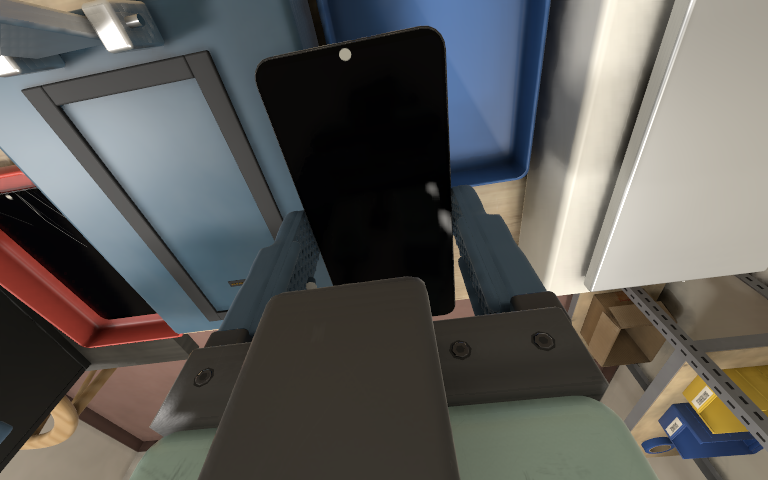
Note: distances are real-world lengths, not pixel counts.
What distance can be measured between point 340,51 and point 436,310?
0.15 meters

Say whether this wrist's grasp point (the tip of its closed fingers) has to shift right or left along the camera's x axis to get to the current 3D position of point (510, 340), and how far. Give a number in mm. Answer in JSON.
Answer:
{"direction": "right", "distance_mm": 30}

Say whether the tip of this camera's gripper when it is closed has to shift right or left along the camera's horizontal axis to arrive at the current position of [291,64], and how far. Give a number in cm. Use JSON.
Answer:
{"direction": "left", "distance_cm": 3.3}

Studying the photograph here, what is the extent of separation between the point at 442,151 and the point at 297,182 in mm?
68

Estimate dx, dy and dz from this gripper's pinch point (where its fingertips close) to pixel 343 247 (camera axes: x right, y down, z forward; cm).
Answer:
(-2.1, 1.4, 0.6)

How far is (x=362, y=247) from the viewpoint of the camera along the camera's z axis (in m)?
0.16

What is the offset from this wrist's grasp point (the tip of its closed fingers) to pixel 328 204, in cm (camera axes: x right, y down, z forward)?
(-2.6, -0.7, -1.1)

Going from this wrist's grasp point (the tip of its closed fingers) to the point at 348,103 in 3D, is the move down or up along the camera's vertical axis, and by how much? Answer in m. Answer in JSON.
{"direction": "up", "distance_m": 0.045}

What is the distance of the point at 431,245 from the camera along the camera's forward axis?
0.16 m

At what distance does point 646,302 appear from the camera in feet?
3.41

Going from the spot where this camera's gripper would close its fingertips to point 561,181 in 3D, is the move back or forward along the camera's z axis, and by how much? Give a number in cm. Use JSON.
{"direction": "forward", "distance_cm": 3.3}

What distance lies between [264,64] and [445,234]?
11.1 centimetres

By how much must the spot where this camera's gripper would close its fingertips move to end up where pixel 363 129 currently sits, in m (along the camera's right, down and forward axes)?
(-0.007, -0.037, -0.032)

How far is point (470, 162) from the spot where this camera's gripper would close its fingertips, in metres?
0.12

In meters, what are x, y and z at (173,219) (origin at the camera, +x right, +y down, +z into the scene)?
(-0.143, -0.014, 0.202)

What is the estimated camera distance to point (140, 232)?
8.04 inches

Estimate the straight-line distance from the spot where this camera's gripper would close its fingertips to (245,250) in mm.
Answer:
118

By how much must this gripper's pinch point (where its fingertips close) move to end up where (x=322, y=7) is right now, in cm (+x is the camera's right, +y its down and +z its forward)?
(-3.2, -11.6, 0.3)

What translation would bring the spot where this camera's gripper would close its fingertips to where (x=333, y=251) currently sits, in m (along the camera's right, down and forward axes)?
(-0.026, 0.016, 0.007)

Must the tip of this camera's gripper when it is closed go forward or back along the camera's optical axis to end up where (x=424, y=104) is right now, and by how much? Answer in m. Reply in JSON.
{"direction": "back", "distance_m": 0.038}
